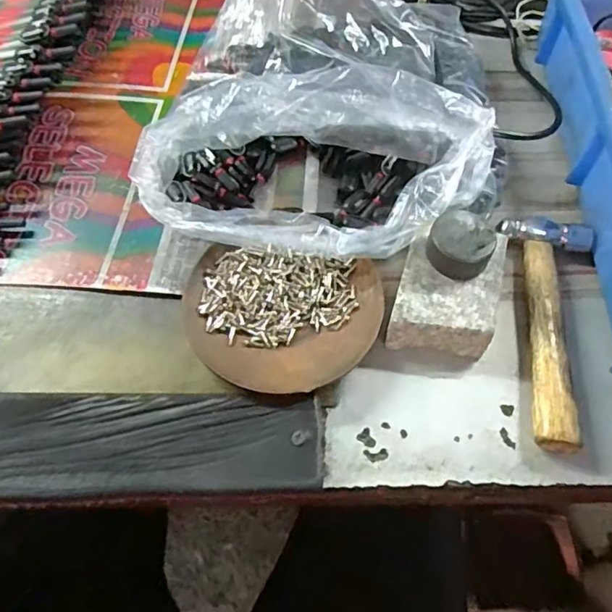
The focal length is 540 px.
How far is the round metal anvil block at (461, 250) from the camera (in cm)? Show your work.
Endpoints: (475, 214), (444, 276)
Real span ≈ 4.1 cm
Span in pixels = √((475 − 444)² + (276 − 214)²) = 69 px
Depth = focal length × real span / span in pixels = 540 × 4.1 / 69 = 32.1 cm
